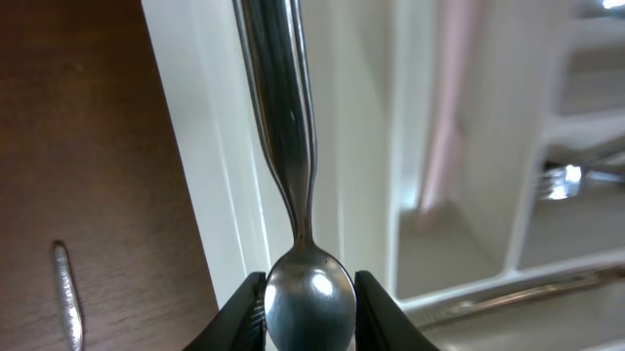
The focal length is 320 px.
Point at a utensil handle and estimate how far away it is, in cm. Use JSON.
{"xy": [268, 18], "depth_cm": 7.5}
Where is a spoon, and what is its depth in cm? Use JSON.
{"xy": [309, 292], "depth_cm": 8.5}
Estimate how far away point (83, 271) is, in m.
0.19
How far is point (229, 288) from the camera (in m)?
0.21
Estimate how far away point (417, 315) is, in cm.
25.8
